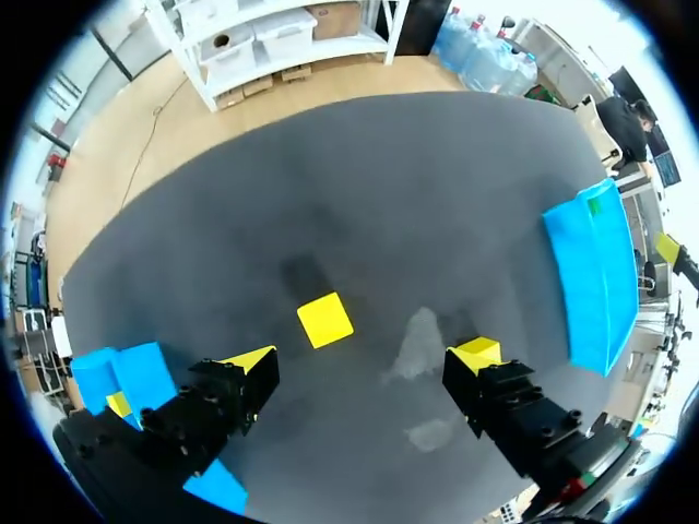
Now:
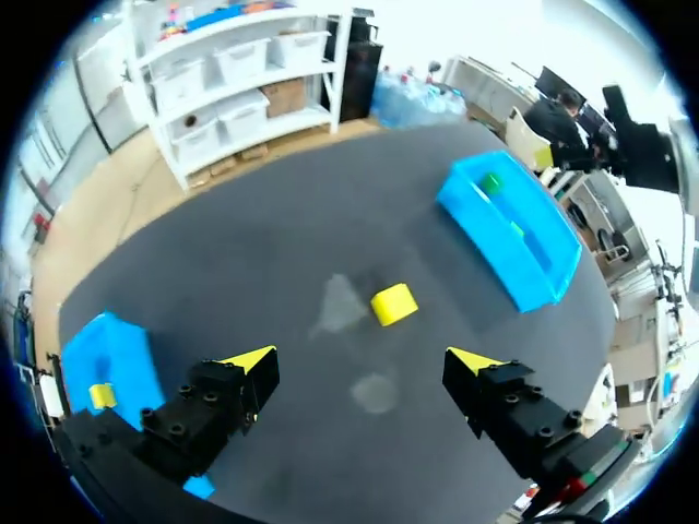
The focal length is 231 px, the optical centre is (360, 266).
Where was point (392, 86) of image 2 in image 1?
[460, 30]
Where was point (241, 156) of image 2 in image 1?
[281, 77]
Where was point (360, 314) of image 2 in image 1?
[440, 361]
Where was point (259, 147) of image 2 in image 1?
[301, 69]
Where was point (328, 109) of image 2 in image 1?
[384, 39]
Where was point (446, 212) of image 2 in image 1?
[546, 239]
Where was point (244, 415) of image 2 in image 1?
on the gripper
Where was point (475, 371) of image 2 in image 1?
on the gripper
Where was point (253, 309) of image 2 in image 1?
[309, 345]
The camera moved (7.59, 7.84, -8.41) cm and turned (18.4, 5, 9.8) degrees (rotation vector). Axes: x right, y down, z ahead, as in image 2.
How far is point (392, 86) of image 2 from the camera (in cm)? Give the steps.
In image 1: (460, 30)
Lens distortion: too large to triangulate
Estimated depth ≈ 128.7 cm
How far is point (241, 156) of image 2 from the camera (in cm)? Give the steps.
In image 1: (281, 77)
Lens distortion: too large to triangulate
Estimated depth ≈ 124.3 cm
